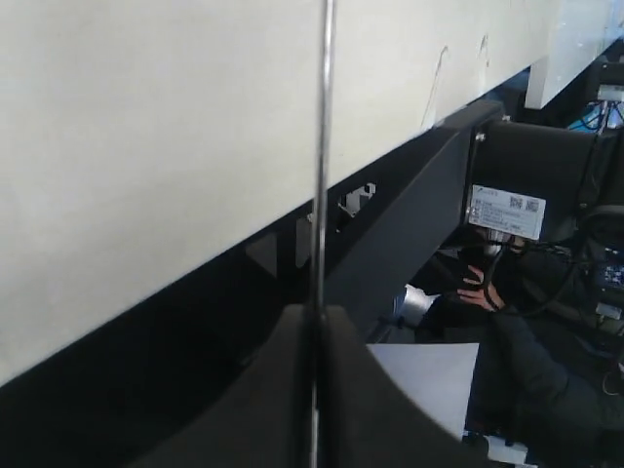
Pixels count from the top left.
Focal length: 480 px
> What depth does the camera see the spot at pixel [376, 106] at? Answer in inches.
11.9
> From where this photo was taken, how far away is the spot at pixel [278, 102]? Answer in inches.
8.7
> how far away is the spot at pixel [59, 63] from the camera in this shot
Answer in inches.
5.4
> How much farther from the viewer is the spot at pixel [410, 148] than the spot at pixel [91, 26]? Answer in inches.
9.8
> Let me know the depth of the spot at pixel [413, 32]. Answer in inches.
12.8
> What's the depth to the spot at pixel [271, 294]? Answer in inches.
16.7
